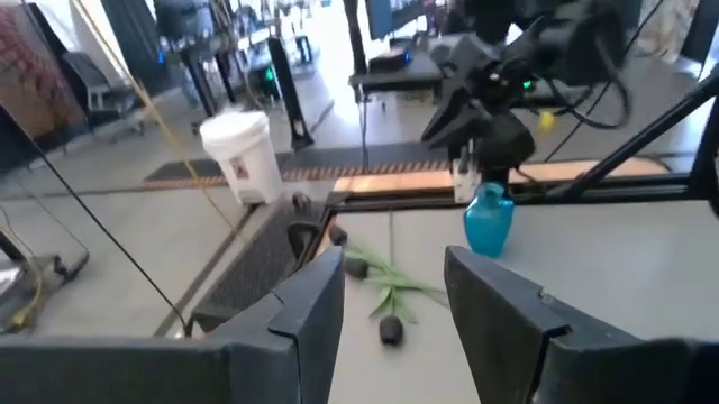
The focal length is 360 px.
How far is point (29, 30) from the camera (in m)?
3.663
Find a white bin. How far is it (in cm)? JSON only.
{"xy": [233, 132], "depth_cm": 228.5}
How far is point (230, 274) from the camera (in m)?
1.173
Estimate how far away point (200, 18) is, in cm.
350.9
